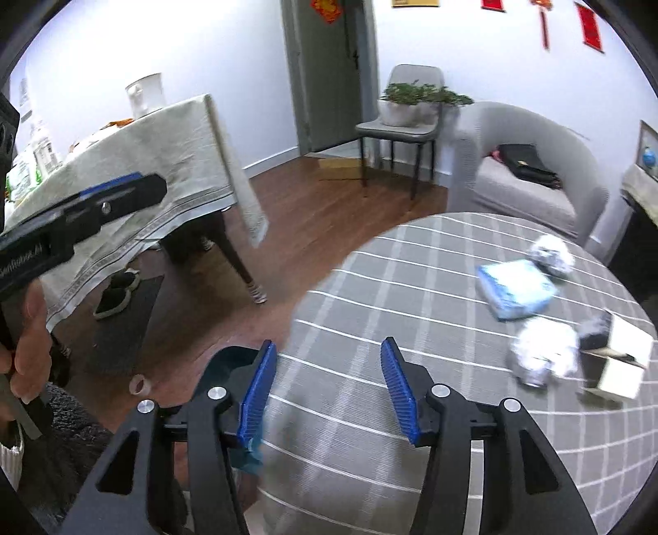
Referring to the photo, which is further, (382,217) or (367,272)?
(382,217)

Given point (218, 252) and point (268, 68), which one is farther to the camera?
point (268, 68)

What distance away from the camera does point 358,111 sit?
241.6cm

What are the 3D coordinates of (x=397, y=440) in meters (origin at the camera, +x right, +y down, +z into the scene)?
(0.043, 0.100, 0.128)

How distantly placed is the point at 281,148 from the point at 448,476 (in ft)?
7.902

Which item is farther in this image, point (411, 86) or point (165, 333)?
point (411, 86)

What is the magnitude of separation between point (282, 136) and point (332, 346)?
2.287 metres

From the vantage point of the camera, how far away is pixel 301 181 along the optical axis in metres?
1.727

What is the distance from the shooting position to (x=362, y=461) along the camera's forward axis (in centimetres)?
12.1

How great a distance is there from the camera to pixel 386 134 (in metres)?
1.121

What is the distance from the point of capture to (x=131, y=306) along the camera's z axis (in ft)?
3.143

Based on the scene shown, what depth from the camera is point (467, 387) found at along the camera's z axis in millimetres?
146

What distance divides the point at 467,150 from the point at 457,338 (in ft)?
2.962

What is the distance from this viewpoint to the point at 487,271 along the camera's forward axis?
0.660ft

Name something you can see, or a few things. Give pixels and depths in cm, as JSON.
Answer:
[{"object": "bin", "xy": [224, 366], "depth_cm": 47.2}]

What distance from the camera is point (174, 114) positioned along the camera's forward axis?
14.95 inches

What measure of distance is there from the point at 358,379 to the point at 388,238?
6.46 inches

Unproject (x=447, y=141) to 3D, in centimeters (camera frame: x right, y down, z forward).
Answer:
(76.0, -86.8, 131.2)
